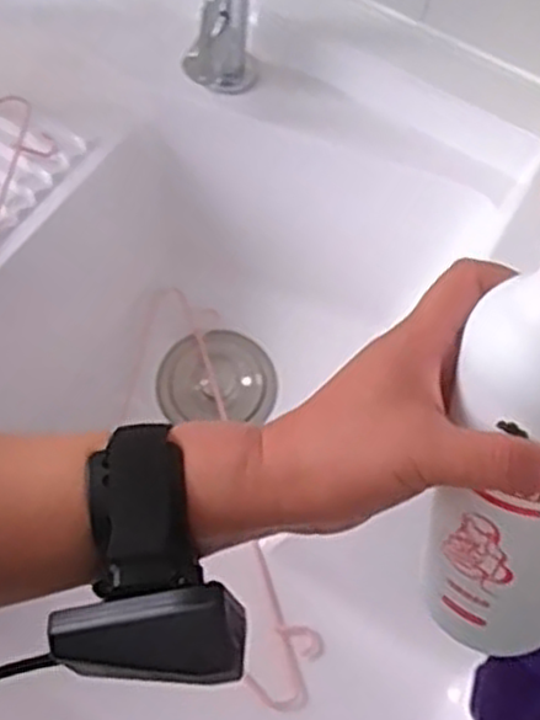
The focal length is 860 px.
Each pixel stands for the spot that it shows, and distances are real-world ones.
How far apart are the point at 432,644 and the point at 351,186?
38.0 cm

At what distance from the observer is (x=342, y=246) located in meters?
0.780

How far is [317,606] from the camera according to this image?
0.730 meters

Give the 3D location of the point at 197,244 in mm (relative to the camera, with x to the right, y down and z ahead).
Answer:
(-69, -110, 799)

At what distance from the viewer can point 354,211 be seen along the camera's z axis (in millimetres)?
757

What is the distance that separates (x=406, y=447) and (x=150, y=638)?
0.116m

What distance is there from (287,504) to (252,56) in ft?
1.522

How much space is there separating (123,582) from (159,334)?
503 mm

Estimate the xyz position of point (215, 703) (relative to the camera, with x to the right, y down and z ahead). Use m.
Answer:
(-0.043, 0.262, 0.690)

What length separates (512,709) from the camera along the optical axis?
0.528 metres

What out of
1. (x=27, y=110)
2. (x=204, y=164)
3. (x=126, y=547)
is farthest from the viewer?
(x=204, y=164)

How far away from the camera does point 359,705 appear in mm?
705

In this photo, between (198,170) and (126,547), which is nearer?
(126,547)

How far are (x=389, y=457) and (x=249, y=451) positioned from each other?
2.08 inches

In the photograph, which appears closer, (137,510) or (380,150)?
(137,510)

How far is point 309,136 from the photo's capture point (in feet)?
2.374

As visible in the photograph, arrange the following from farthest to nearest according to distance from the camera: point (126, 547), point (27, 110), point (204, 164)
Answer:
point (204, 164) > point (27, 110) > point (126, 547)

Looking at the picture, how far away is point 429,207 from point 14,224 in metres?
0.343

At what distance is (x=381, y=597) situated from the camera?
72.9 cm

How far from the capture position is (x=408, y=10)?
0.649 m

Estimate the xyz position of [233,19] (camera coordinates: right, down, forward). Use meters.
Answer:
(-0.029, -0.261, 0.639)

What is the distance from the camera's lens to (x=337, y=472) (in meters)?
0.306

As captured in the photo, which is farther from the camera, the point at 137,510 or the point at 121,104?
the point at 121,104
